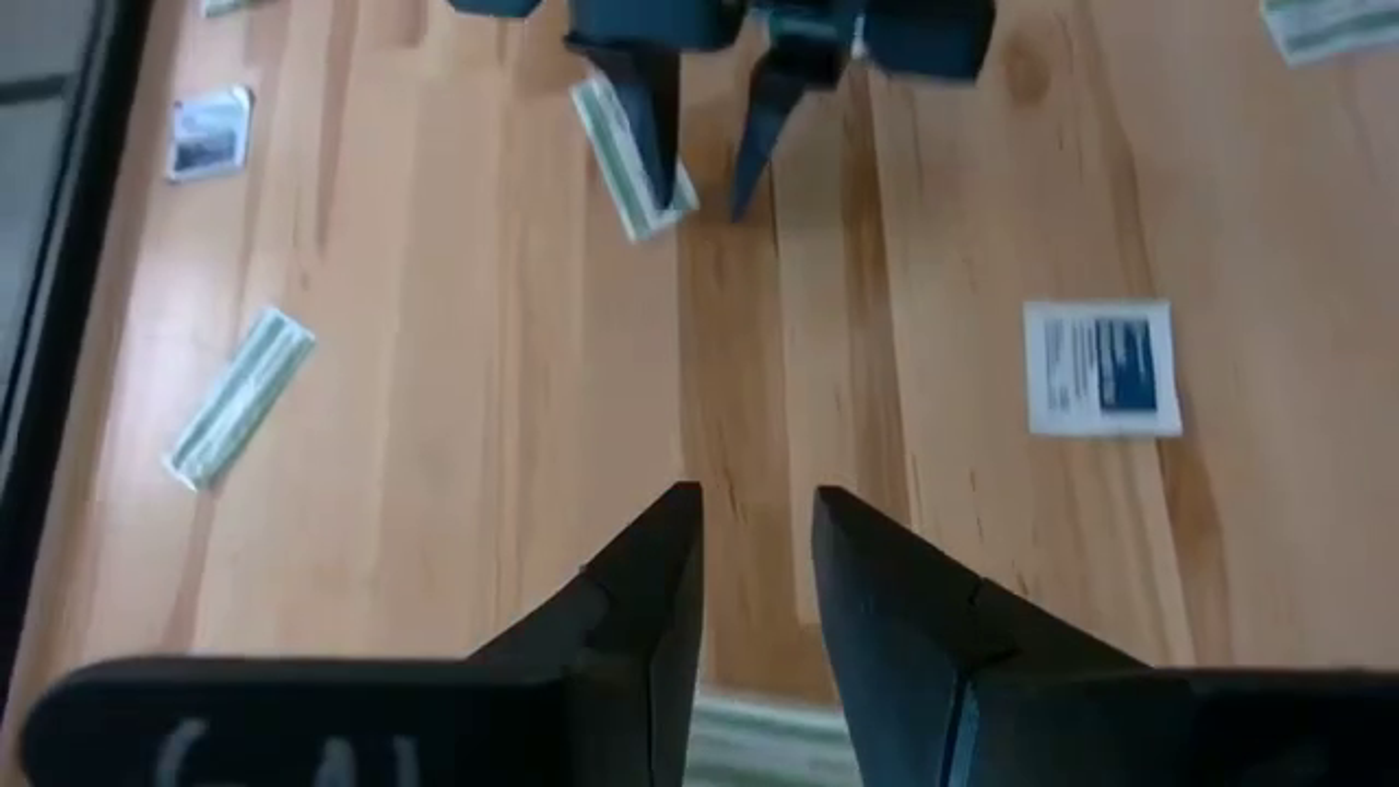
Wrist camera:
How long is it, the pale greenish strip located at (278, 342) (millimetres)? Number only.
90
